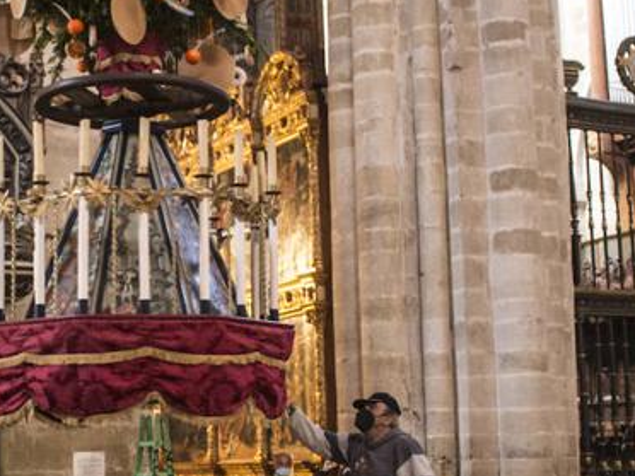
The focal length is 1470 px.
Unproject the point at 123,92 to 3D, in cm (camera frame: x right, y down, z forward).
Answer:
(-85, -64, 646)

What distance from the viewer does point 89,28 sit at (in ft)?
21.6

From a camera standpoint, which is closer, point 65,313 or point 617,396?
point 65,313

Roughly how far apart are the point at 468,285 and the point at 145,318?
8.14 metres

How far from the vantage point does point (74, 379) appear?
580cm

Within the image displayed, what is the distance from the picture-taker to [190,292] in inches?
247

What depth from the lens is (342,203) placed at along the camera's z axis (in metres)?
14.6

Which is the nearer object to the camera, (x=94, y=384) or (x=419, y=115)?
(x=94, y=384)

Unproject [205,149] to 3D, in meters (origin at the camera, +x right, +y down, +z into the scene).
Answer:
(-0.48, -0.38, 6.36)

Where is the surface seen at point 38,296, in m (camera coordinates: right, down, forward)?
(-1.17, 0.24, 6.09)

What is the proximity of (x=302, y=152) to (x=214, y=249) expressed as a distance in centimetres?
995

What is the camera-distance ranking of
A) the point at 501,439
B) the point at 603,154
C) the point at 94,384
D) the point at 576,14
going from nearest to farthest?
the point at 94,384, the point at 501,439, the point at 603,154, the point at 576,14

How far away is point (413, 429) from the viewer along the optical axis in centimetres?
1360

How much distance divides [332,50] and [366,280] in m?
2.43

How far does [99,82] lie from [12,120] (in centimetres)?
482

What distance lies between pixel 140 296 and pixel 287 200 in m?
10.6

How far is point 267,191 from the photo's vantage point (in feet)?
22.0

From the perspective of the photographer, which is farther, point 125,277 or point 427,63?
point 427,63

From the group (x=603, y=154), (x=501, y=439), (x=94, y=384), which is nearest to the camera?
(x=94, y=384)

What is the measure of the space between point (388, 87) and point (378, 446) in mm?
6921

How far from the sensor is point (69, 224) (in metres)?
6.51

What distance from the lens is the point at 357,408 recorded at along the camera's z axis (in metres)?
7.90

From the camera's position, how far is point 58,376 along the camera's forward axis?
5807mm
